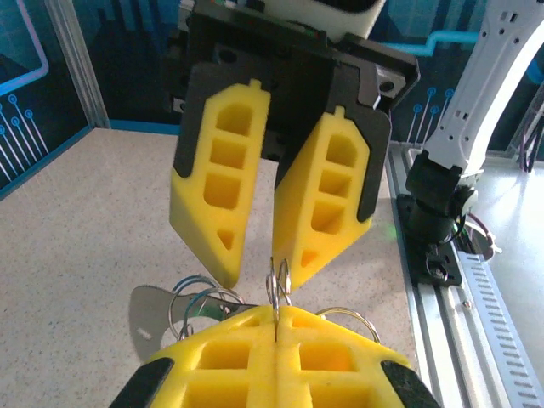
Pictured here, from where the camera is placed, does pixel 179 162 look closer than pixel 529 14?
Yes

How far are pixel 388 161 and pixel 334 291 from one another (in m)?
0.375

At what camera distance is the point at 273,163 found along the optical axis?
0.701 metres

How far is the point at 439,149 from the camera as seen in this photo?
42.9cm

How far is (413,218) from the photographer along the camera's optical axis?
20.10 inches

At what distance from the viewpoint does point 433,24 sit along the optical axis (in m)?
0.617

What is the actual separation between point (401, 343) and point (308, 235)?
360 mm

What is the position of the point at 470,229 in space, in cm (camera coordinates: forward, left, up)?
(54.9, -33.2, -4.3)

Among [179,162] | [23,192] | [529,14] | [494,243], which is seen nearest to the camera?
[179,162]

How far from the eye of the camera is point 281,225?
12.7cm

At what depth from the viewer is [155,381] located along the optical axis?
5.7 centimetres

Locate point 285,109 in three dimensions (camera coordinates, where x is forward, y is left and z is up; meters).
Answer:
(0.141, -0.006, 0.040)

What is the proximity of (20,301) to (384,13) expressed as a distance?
0.756 m

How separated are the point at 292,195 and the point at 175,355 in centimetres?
7.2

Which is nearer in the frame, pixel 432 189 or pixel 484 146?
pixel 484 146

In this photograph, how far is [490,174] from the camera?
0.688 meters

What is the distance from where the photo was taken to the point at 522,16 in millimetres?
330

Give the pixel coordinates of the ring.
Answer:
(278, 285)
